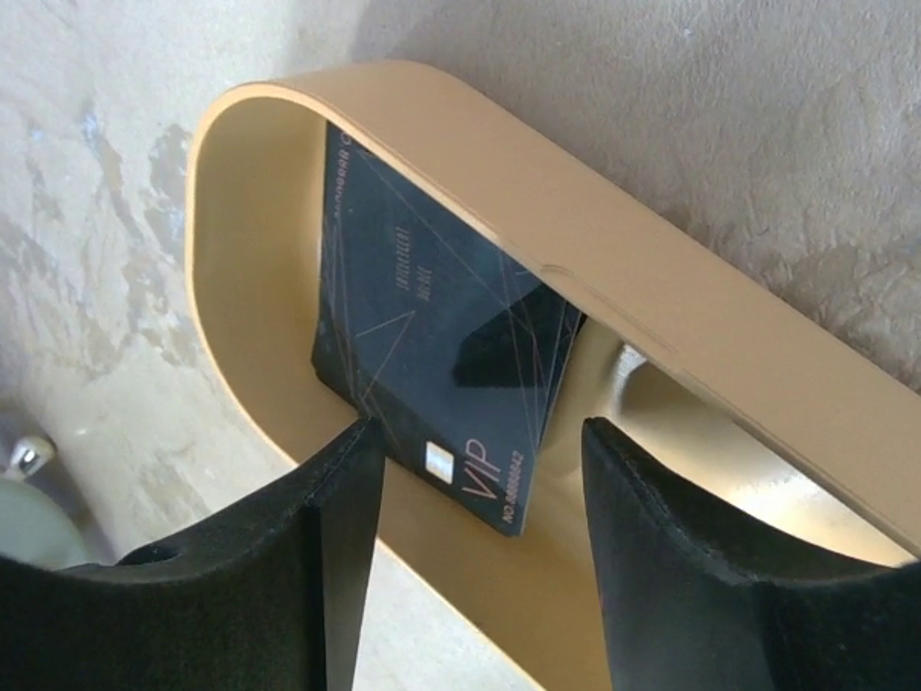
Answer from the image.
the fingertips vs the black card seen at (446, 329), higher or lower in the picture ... lower
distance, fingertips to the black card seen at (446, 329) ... 24 mm
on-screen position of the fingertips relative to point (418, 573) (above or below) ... above
